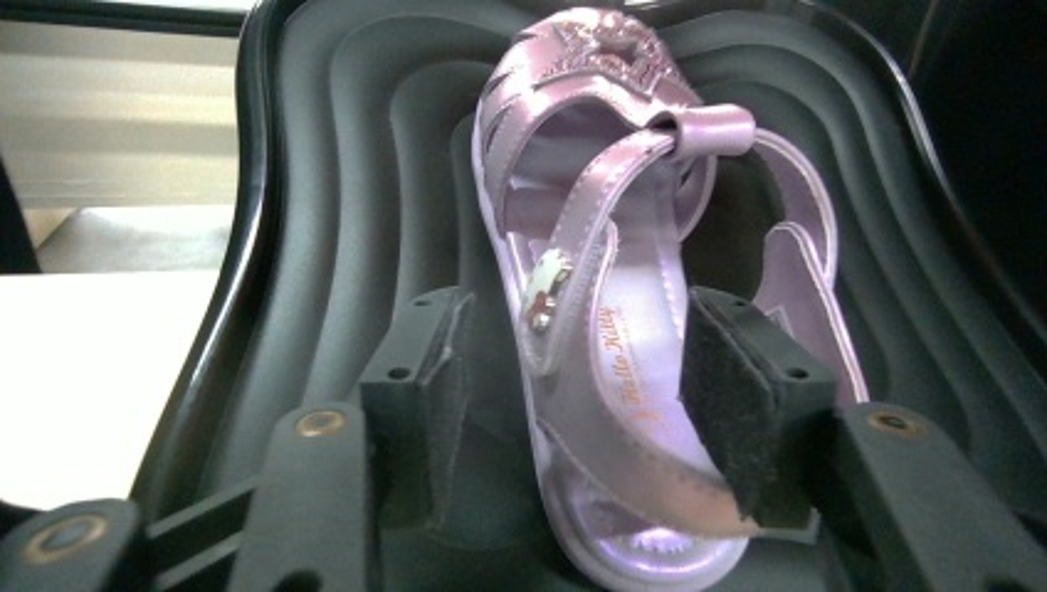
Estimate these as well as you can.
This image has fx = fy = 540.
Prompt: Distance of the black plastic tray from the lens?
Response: 17.5 centimetres

